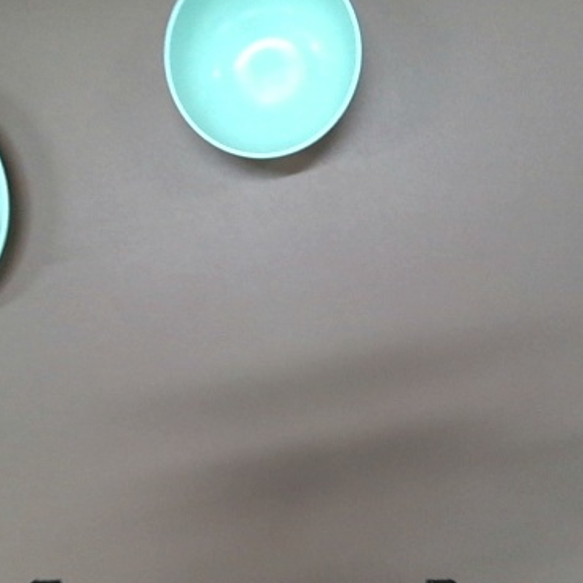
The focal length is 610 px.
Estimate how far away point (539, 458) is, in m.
0.508
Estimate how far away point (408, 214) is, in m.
0.475
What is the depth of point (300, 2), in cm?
42.9
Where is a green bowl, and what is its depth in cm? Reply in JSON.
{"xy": [259, 48], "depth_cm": 44.8}
